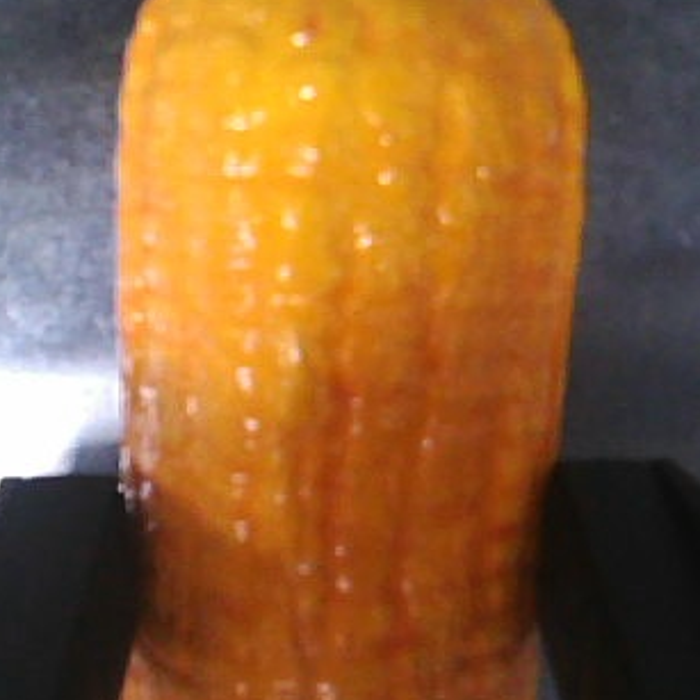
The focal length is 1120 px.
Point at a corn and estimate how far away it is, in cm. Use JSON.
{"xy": [354, 103], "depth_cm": 9.4}
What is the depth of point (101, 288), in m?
0.147
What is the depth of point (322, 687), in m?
0.102
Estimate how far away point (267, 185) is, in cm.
9.6
